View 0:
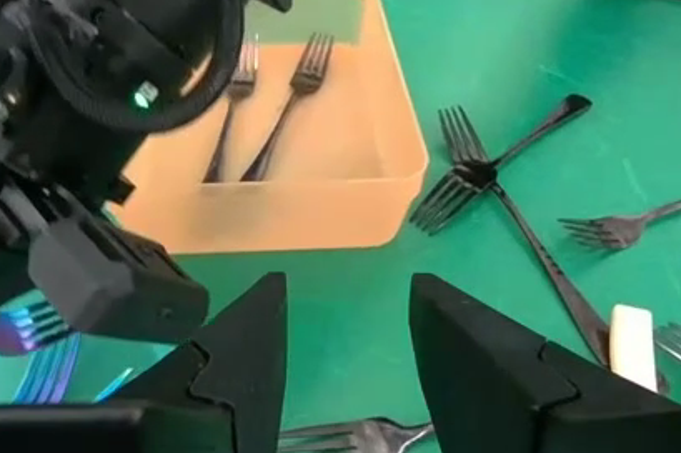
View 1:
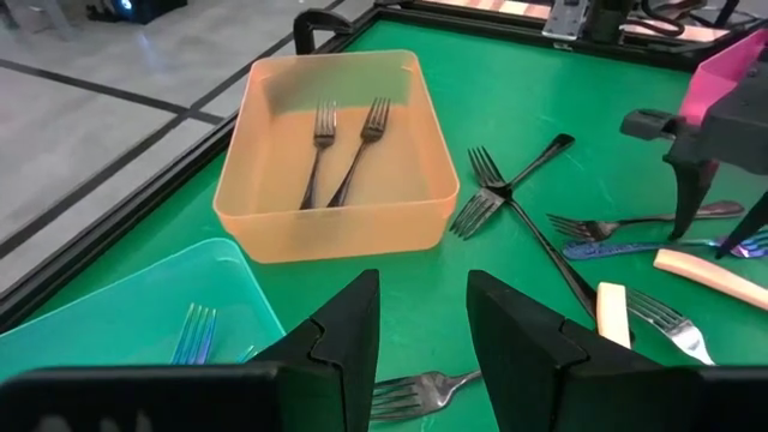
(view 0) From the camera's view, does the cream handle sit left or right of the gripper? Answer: Right
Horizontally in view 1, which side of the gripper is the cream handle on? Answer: Right
